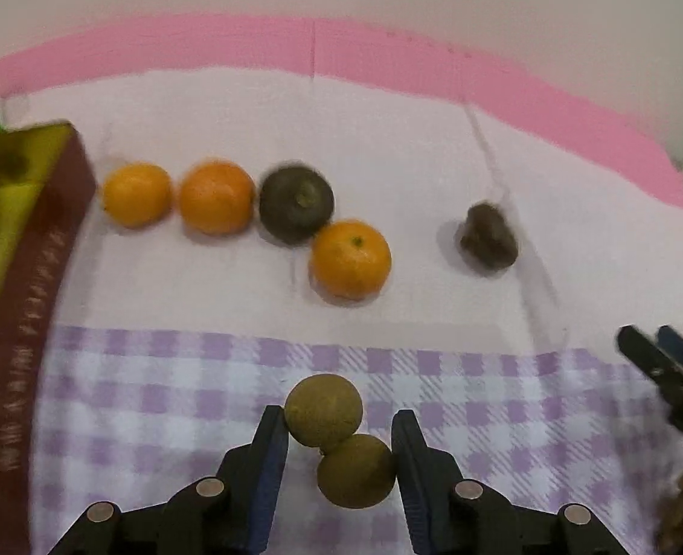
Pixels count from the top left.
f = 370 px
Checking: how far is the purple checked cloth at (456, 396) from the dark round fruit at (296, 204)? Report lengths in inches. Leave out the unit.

4.9

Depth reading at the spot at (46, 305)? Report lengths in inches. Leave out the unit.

5.6

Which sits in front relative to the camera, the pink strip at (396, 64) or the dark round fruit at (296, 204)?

dark round fruit

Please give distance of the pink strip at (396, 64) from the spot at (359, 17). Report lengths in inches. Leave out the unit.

4.1

